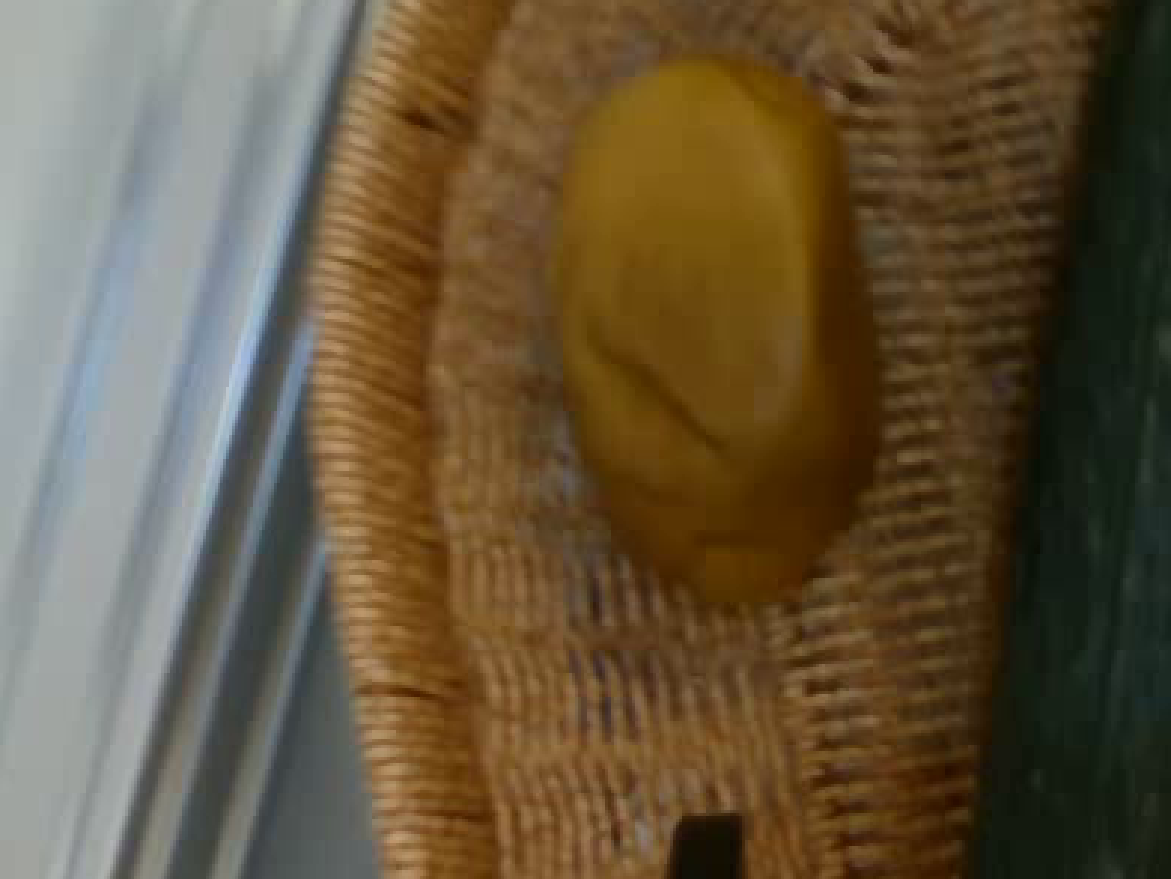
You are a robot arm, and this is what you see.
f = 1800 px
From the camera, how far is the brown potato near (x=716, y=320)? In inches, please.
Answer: 11.2 in
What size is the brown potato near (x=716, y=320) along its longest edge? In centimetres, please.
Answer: 9.1 cm
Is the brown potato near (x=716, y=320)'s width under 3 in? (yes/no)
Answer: yes
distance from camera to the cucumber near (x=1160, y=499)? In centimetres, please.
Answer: 26.9 cm
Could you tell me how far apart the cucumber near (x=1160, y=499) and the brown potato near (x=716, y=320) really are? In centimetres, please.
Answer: 7.5 cm
